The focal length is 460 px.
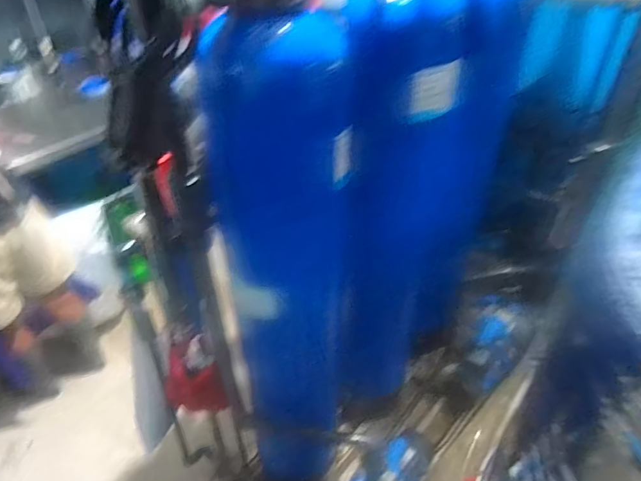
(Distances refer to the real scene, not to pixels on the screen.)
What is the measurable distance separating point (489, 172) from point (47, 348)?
1.68 metres

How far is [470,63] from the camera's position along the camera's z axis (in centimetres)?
125.3

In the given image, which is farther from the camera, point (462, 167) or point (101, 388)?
point (101, 388)

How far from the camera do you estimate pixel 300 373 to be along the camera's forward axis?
1.15m

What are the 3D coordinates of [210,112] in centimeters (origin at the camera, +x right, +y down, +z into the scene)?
(-17.7, -20.3, 75.5)

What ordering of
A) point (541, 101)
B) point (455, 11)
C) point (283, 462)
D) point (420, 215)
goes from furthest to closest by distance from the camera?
1. point (541, 101)
2. point (420, 215)
3. point (283, 462)
4. point (455, 11)

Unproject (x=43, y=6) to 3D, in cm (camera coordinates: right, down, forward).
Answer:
(-107.3, -90.4, 184.6)

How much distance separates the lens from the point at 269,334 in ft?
3.50

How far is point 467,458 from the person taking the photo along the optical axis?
1661mm

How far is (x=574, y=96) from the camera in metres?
1.62

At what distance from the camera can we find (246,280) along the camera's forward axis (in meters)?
0.98

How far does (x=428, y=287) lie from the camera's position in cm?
164.6

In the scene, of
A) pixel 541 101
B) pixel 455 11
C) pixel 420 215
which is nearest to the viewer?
pixel 455 11

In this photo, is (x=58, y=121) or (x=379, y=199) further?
(x=58, y=121)

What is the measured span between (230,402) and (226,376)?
0.07m

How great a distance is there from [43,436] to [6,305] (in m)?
0.59

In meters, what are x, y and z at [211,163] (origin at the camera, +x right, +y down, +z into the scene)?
(-0.190, -0.134, 0.817)

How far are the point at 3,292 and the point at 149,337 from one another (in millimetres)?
590

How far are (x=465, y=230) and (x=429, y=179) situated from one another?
0.767 feet

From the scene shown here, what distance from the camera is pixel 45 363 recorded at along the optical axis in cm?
165.2

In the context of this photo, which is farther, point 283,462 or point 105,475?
point 105,475

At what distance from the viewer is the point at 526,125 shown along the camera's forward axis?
6.124 feet

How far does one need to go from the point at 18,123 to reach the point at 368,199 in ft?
4.63
